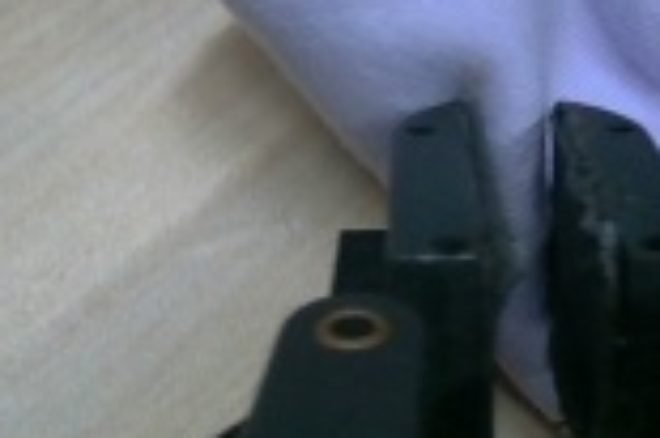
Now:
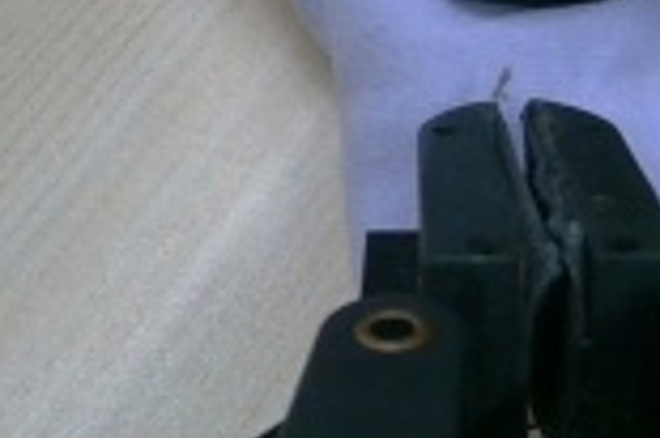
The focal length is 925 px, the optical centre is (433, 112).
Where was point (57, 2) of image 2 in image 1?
out of view
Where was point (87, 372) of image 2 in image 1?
[131, 271]
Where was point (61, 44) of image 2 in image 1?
out of view
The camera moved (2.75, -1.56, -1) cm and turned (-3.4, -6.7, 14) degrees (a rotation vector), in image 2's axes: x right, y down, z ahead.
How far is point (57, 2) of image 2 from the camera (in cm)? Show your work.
Same point in image 1: out of view, so can't triangulate
Estimated depth ~ 14.4 cm
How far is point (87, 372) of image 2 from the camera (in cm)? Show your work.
Same point in image 1: (131, 271)
Lens distortion: small
With the camera's turn undone = (131, 271) rotated by (3.4, 6.7, -14) degrees = (287, 265)
Shift in x = 287 - 87 = 200 px
Pixels from centre = 287 - 433 = -146 px
Depth = (focal length * move right - pixels from centre * move ahead) / shift = (925 * 2.75 - (-146) * (-1)) / 200 = (2543.75 - 146) / 200 = 2397.75 / 200 = 12.0 cm
